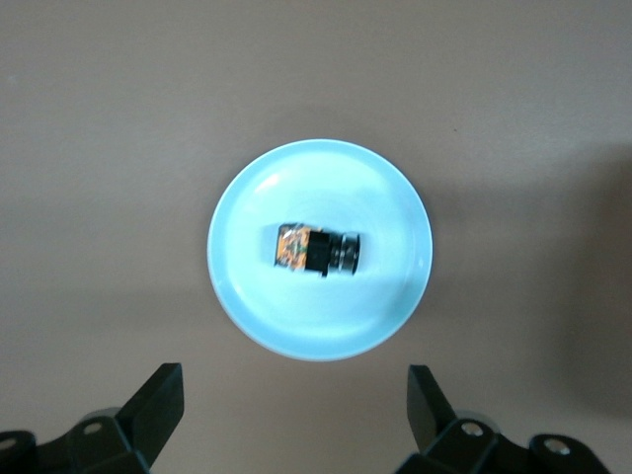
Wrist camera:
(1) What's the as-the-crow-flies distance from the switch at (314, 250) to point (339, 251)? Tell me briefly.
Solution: The real-world distance between the switch at (314, 250) and point (339, 251) is approximately 2.1 cm.
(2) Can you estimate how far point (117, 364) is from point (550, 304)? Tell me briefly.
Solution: The actual distance between point (550, 304) and point (117, 364) is close to 40.3 cm.
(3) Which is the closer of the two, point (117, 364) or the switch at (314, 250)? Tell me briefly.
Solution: Of point (117, 364) and the switch at (314, 250), nearest the camera position is the switch at (314, 250).
